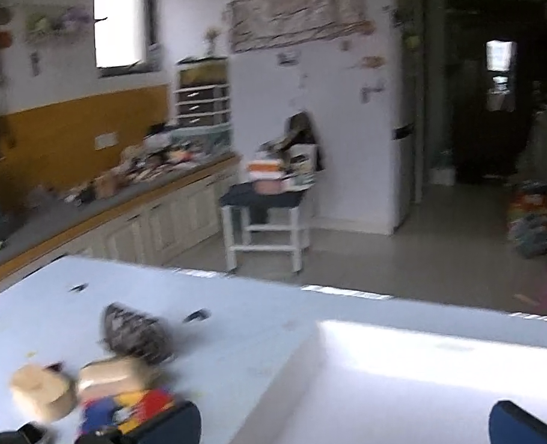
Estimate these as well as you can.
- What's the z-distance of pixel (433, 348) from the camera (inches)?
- 14.4 inches
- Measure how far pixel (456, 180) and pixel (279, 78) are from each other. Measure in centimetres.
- 214.5 centimetres
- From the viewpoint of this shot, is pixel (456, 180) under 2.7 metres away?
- no
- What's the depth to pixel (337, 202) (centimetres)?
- 289.6 centimetres
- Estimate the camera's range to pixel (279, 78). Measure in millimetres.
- 2821 millimetres
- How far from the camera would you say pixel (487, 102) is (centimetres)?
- 383.9 centimetres
